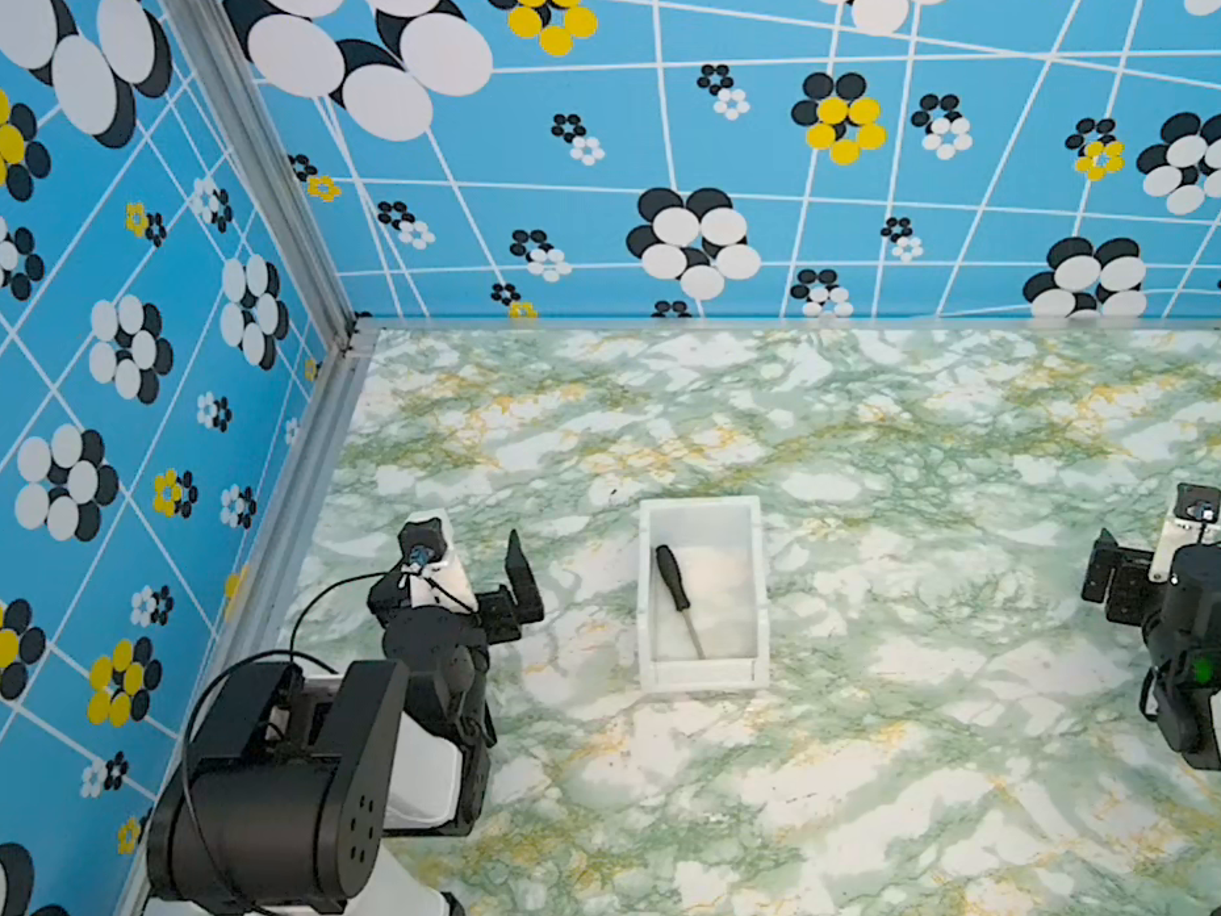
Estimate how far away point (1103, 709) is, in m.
0.910
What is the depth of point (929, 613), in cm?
97.7
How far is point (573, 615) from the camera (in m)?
0.972
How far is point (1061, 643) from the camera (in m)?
0.952
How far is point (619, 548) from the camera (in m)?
1.019
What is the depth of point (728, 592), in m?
0.989
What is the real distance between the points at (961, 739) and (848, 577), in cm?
19.3
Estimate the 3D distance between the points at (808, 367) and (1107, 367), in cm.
36.5
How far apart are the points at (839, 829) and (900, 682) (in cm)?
15.0
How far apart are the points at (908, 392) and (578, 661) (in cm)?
49.7
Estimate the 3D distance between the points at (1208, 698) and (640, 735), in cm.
48.4
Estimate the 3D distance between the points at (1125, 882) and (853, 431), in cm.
52.2
